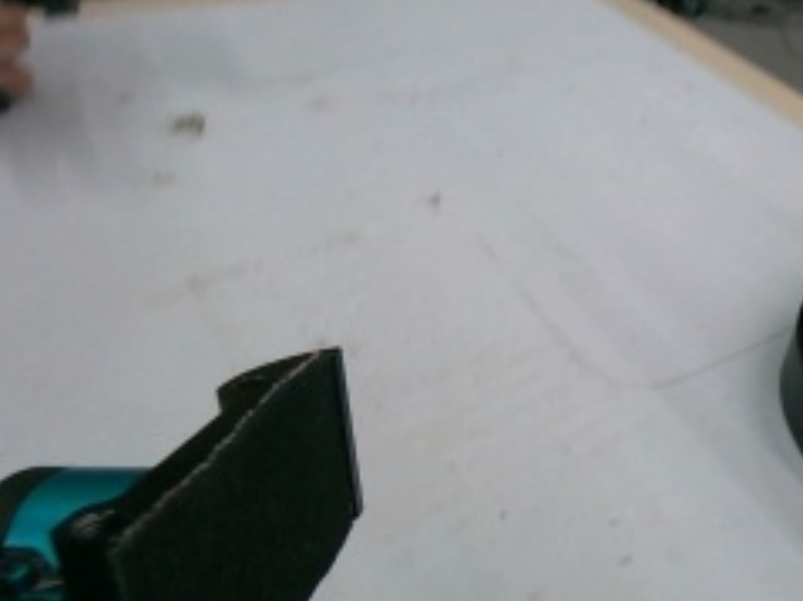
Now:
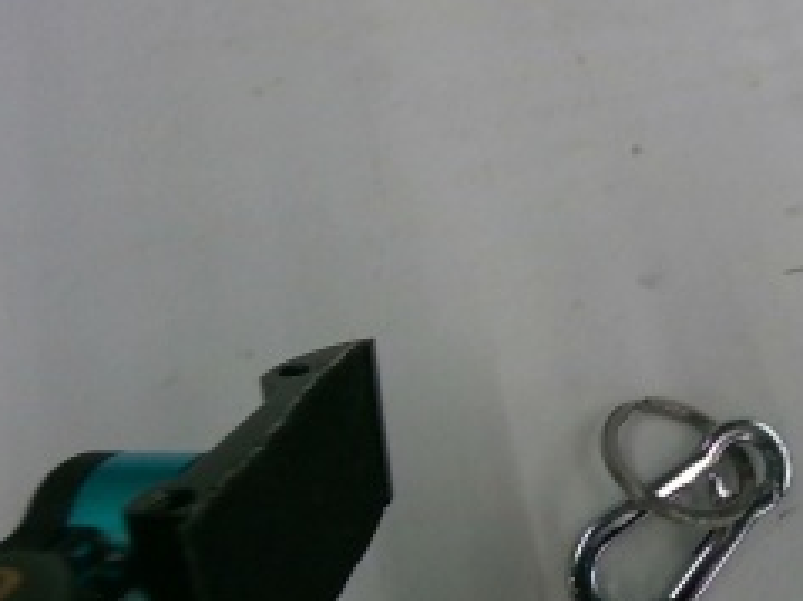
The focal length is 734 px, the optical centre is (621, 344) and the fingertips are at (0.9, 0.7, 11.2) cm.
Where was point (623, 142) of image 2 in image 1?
[493, 512]
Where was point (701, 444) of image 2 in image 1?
out of view
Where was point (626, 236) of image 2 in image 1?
[510, 572]
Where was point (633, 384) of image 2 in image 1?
out of view
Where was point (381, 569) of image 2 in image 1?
out of view
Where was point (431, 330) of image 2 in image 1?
out of view
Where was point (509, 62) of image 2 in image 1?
[405, 482]
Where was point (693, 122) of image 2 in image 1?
[535, 486]
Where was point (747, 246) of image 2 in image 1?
[590, 554]
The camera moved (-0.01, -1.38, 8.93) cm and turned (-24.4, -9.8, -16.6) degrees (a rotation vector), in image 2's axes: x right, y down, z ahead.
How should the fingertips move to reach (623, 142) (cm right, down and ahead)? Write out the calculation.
Match in image 1: (493, 512)
Lens distortion: small
With the camera's turn undone = (493, 512) rotated by (24.4, 9.8, 16.6) degrees = (623, 173)
Shift in y = 173 - 142 = 31 px
Pixels from centre = 173 - 344 = -171 px
Depth = (focal length * move down - pixels from centre * move ahead) / shift = (734 * (-1.38) - (-171) * 8.93) / 31 = (-1012.92 - (-1527.03)) / 31 = 514.11 / 31 = 16.6 cm
Right of the camera = (x - centre x) * depth / focal length = (623 - 621) * 16.6 / 734 = 0.0 cm
Down from the camera = (y - centre y) * depth / focal length = (142 - 344) * 16.6 / 734 = -4.6 cm
Offset = (right, down, depth) - fingertips = (0.0, -4.6, 16.6) - (0.9, 0.7, 11.2) = (-0.9, -5.3, 5.4) cm
Between the fingers? no
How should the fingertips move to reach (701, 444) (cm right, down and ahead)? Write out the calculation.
Match in image 1: out of view, so can't triangulate
Depth by eye ~ 14.3 cm
Right of the camera = (x - centre x) * depth / focal length = (701 - 621) * 14.3 / 734 = 1.6 cm
Down from the camera = (y - centre y) * depth / focal length = (444 - 344) * 14.3 / 734 = 1.9 cm
Offset = (right, down, depth) - fingertips = (1.6, 1.9, 14.3) - (0.9, 0.7, 11.2) = (0.7, 1.2, 3.1) cm
Between the fingers? no
